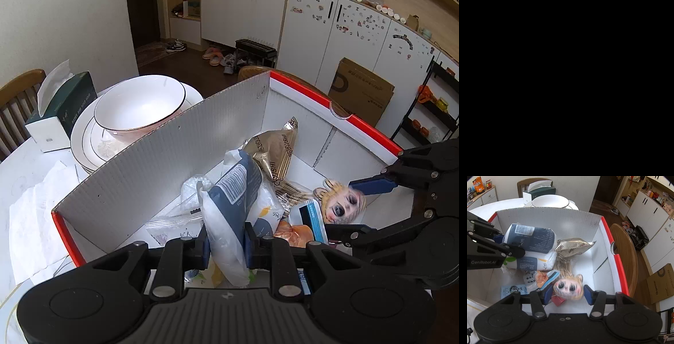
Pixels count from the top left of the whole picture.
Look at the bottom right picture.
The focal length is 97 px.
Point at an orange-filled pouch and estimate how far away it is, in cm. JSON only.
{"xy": [541, 279], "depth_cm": 18.1}
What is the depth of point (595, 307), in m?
0.065
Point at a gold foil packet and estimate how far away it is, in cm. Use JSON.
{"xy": [574, 247], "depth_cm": 19.7}
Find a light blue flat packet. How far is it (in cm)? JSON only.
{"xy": [511, 290], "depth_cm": 15.9}
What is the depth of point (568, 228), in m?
0.241
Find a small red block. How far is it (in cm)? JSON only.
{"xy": [558, 300], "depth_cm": 17.9}
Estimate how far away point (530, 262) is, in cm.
17.4
